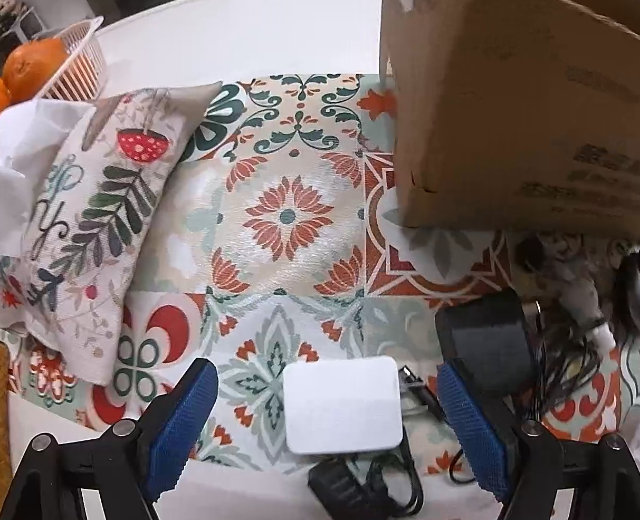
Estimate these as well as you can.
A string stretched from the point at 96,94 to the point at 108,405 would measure 33cm.
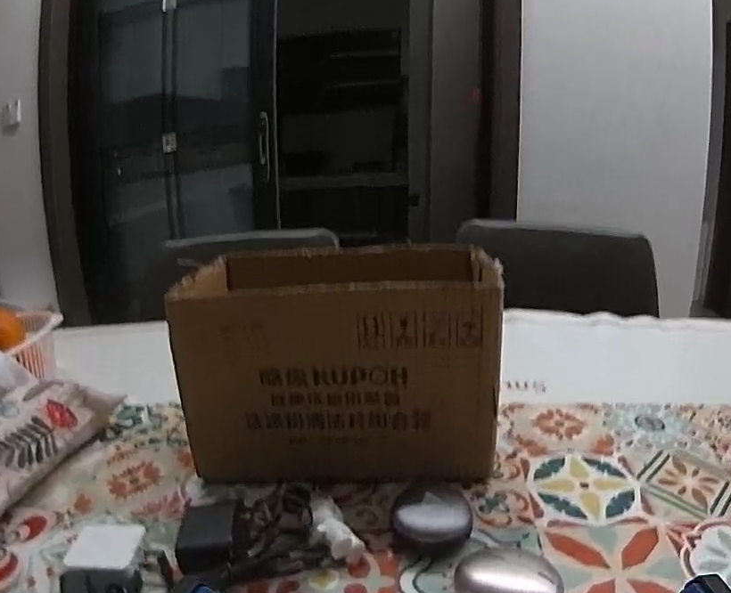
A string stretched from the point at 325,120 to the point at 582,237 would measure 163cm.
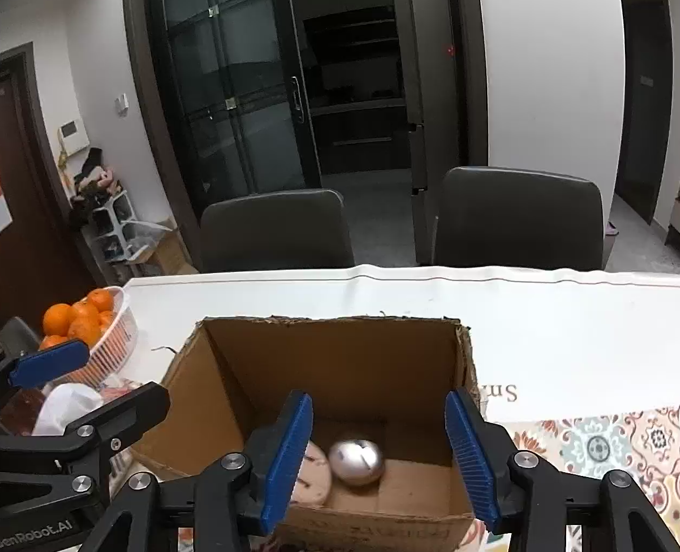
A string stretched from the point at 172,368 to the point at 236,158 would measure 147cm.
